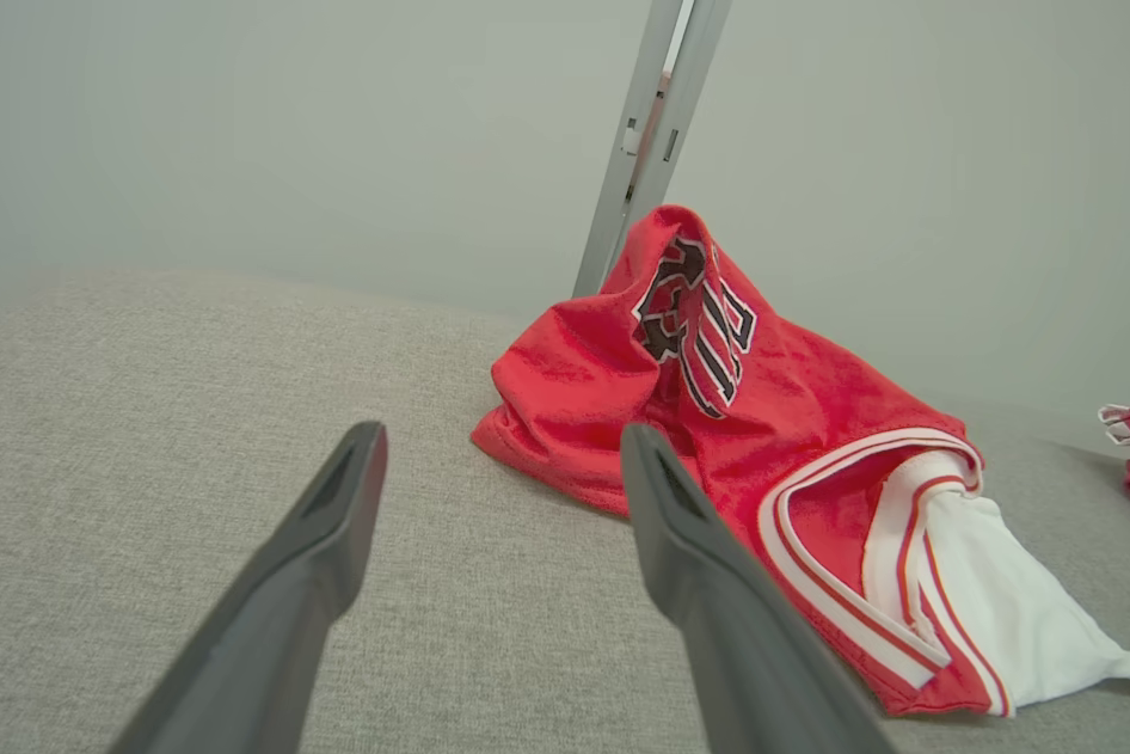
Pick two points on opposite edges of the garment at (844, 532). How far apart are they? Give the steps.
Actual span ≈ 28.0 cm
Opposite edges: (555, 305), (1055, 698)
Span in the image = √((1055 − 555)² + (698 − 305)²) = 636 px
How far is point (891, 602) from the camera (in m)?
0.258
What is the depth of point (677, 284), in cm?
29.4
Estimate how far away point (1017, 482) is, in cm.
38.7
